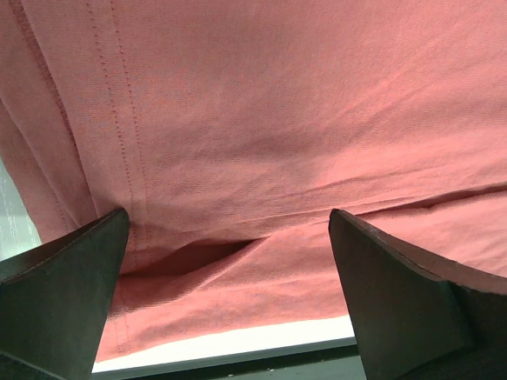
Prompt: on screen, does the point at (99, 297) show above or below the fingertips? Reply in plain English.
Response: The point at (99, 297) appears below the fingertips in the image.

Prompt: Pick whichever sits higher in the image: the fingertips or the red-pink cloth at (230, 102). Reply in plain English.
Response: The red-pink cloth at (230, 102) is higher in the image.

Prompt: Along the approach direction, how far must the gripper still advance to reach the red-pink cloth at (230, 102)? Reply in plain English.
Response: 18 mm from the fingertips.

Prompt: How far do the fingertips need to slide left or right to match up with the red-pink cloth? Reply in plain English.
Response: About 3 mm right, I think.

